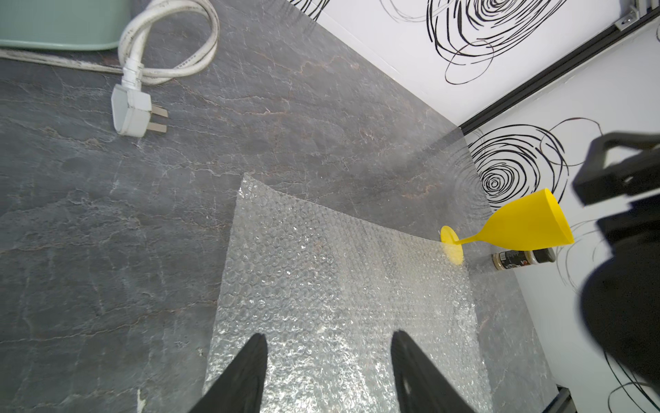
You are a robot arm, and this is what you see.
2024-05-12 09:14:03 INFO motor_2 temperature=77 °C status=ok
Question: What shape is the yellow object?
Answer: Flared, like a funnel or goblet

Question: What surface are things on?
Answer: They are on a dark grey surface with a veined, stone-like pattern.

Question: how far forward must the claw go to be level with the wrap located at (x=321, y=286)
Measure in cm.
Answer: 12.7 cm

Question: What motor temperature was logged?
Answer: The logged motor temperature was 77 °C.

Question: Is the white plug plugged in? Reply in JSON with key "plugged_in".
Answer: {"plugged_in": false}

